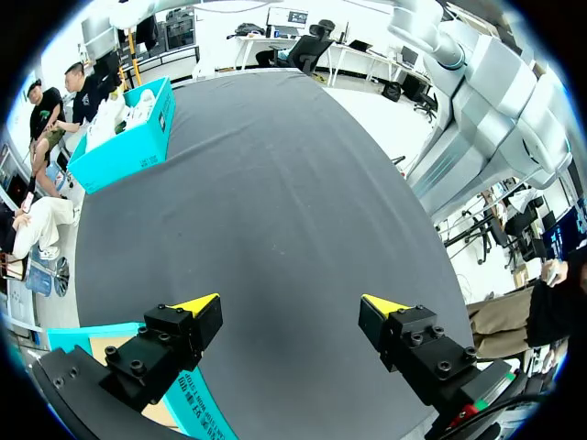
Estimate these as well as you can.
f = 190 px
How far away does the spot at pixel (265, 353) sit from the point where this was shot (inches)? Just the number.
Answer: 10.7
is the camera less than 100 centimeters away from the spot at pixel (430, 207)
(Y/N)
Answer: Y.
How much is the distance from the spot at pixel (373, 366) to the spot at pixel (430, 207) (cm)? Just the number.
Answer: 75.8
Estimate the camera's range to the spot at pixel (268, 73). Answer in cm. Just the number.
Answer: 75.9
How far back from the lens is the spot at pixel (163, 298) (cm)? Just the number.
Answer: 28.2
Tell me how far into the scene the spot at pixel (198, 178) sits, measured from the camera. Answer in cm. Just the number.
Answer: 40.9
